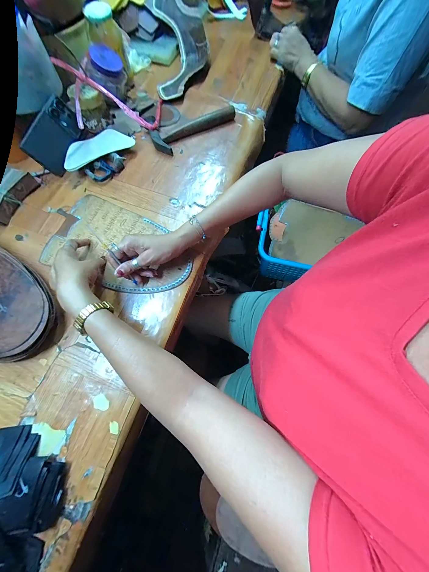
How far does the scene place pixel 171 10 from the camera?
0.58 meters

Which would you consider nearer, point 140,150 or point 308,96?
point 140,150

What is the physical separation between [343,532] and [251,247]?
853 mm

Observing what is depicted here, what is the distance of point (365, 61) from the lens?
17.18 inches

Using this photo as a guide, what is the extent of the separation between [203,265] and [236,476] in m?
0.32

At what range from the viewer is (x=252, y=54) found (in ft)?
2.03

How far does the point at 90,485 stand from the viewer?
0.30 m

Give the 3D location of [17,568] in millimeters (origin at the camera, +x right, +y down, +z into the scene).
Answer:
(-254, 364, 269)

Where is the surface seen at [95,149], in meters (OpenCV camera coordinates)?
(-0.277, -0.319, 0.489)

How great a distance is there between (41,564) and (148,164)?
702 mm

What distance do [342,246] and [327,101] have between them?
1.679 ft

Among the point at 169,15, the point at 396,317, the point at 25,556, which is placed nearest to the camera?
the point at 396,317

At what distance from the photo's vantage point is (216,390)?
287 millimetres

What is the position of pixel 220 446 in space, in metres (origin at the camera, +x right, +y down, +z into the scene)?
(0.006, 0.163, 0.211)

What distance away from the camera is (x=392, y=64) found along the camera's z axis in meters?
0.42

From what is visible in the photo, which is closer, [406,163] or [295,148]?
[406,163]

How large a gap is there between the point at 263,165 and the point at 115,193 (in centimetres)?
32.8

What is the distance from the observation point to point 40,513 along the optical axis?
11.13 inches

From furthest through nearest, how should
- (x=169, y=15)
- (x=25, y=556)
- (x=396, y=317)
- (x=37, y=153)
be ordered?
(x=169, y=15)
(x=37, y=153)
(x=25, y=556)
(x=396, y=317)

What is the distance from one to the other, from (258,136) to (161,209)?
0.30 metres

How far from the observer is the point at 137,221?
437 mm

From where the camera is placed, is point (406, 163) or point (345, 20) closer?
point (406, 163)

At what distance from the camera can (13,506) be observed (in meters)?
0.28
